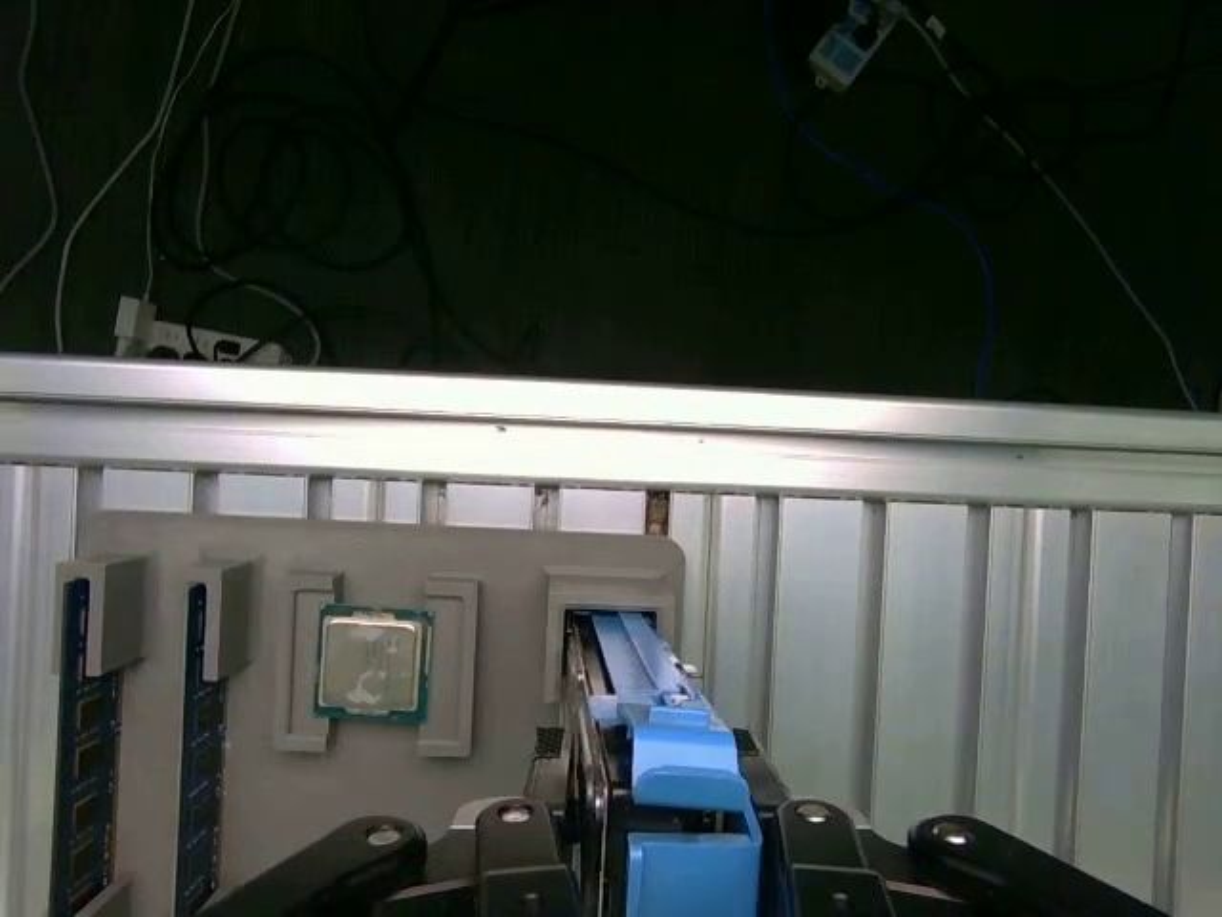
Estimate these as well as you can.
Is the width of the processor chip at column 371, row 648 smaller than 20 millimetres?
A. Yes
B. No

B

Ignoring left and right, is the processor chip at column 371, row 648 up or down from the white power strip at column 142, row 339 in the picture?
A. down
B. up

A

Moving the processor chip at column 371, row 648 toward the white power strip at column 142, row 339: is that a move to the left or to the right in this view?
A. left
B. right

A

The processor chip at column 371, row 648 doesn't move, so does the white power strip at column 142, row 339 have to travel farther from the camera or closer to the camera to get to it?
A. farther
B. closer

B

